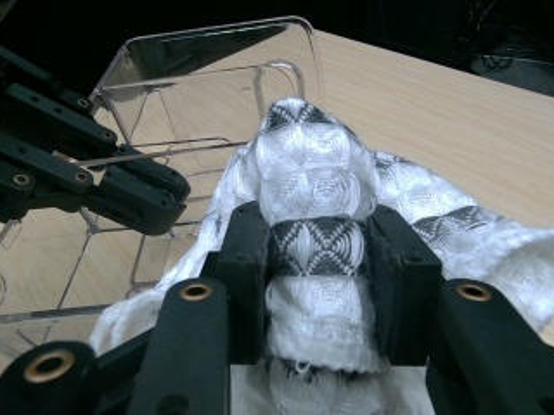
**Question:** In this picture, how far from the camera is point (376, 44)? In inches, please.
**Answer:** Approx. 67.8 inches

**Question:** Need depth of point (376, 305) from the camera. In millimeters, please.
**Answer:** Approx. 82 millimeters

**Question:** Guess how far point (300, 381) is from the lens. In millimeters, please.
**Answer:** Approx. 80 millimeters

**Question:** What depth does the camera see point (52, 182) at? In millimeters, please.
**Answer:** Approx. 158 millimeters

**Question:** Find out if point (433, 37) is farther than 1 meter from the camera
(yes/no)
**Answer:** Yes

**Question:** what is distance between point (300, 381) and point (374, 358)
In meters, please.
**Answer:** Approx. 0.017 meters

